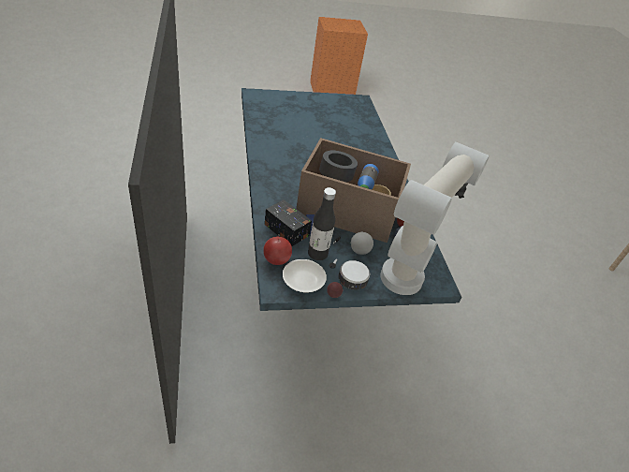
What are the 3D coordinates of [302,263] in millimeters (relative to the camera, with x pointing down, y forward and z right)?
(77, 1377, -33)

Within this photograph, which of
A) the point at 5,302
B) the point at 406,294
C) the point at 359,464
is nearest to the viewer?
the point at 406,294

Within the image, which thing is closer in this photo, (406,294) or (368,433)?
(406,294)

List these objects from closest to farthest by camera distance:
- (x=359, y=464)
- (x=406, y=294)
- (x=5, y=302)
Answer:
(x=406, y=294) < (x=359, y=464) < (x=5, y=302)

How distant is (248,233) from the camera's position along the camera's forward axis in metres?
2.532

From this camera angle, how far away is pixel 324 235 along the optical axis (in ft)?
4.416

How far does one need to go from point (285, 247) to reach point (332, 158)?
366mm

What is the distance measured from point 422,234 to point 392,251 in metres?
0.147

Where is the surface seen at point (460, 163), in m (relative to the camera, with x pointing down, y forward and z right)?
(-0.192, 1.289, 0.385)

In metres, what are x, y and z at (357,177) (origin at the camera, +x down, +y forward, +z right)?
(-0.194, 1.619, 0.141)

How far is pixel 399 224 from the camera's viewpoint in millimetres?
1545

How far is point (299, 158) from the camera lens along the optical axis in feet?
5.810

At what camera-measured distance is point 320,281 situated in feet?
4.405

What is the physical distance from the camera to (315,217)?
132.8cm

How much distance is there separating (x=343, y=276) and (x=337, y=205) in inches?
9.57

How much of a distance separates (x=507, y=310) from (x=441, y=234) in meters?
0.561

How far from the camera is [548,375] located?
84.16 inches

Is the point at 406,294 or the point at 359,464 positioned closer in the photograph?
the point at 406,294

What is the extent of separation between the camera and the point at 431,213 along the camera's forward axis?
107.0 cm

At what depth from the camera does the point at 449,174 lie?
3.989ft

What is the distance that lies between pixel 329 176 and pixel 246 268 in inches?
39.73

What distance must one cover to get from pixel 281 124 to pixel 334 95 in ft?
1.191
